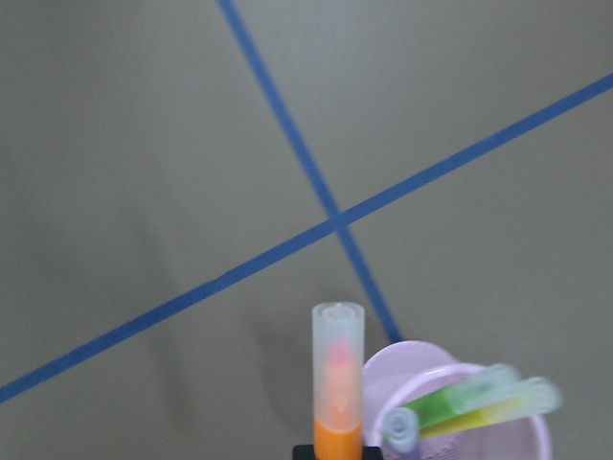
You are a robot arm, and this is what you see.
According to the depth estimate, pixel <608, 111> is 15.2 inches from the camera.
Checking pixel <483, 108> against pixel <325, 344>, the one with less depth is pixel <325, 344>.
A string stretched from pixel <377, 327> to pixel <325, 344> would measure 7.8 inches.
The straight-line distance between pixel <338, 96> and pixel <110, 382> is 11.6 inches.
